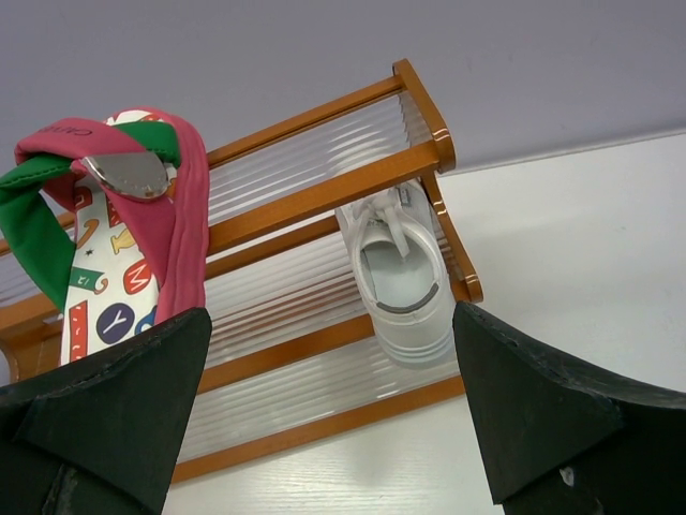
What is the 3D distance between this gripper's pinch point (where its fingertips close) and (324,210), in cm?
15.4

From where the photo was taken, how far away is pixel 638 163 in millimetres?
556

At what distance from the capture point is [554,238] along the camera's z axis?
0.539 meters

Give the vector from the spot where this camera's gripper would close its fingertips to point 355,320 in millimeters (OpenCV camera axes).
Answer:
(15, 35, 237)

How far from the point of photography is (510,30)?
460 millimetres

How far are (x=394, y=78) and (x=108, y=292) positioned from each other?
0.254 meters

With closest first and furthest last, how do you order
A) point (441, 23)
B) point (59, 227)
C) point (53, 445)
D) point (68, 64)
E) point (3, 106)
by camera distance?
point (53, 445) < point (59, 227) < point (441, 23) < point (68, 64) < point (3, 106)

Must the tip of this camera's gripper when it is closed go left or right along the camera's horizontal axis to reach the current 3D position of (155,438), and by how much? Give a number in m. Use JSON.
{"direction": "left", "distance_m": 0.043}

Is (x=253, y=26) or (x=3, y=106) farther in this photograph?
(x=3, y=106)

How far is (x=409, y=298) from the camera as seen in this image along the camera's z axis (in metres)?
0.303

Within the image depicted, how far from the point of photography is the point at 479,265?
1.805ft

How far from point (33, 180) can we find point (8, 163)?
20.23 inches

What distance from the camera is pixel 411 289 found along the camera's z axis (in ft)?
1.019

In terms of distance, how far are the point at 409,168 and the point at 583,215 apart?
14.68 inches

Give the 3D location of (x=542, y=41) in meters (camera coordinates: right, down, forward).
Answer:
(0.222, -0.246, 0.470)

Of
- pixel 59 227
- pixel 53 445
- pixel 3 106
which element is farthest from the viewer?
pixel 3 106

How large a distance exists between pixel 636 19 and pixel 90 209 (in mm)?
561

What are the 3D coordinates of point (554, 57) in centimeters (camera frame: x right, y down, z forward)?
(24.3, -23.5, 48.6)

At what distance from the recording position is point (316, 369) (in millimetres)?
539

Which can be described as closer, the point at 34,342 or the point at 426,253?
the point at 426,253

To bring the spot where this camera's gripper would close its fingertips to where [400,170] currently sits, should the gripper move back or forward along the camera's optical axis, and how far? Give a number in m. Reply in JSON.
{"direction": "forward", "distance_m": 0.134}

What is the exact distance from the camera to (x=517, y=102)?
540 millimetres

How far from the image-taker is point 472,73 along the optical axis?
1.655 ft

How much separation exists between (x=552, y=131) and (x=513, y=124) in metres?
0.058

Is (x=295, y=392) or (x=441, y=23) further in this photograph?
(x=295, y=392)

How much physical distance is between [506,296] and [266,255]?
0.964 ft

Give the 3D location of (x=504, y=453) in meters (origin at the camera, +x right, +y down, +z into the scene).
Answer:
(0.039, 0.048, 0.104)
